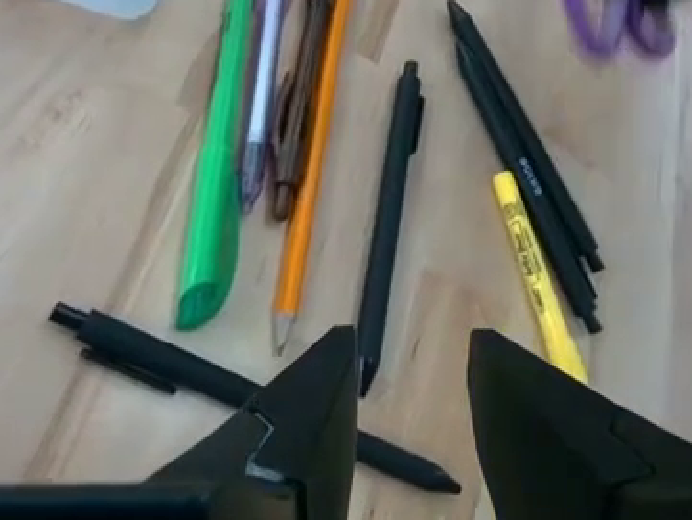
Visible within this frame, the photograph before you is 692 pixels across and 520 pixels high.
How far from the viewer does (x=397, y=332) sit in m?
0.257

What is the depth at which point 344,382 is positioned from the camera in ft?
0.277

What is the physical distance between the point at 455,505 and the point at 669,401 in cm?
13.7

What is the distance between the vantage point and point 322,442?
0.228 ft

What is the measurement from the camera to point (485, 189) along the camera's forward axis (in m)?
0.297

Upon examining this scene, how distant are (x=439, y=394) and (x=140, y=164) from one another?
0.149 metres

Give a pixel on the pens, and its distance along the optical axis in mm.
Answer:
[392, 200], 266 mm

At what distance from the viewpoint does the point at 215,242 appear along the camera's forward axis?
23.0cm

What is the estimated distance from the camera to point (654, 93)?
1.234ft

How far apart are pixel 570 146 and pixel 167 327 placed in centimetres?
22.8

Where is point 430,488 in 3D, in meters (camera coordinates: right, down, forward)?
(0.033, 0.089, 0.242)

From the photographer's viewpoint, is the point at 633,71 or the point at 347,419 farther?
the point at 633,71

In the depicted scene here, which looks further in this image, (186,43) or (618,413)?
(186,43)

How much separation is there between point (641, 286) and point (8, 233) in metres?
0.292

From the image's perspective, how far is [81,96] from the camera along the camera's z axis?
9.00 inches

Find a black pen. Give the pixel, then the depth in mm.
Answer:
[154, 355], 210 mm

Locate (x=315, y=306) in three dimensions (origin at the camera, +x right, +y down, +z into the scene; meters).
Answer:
(-0.012, 0.018, 0.245)

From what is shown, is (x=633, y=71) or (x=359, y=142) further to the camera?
(x=633, y=71)

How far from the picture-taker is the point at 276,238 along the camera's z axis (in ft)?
0.811
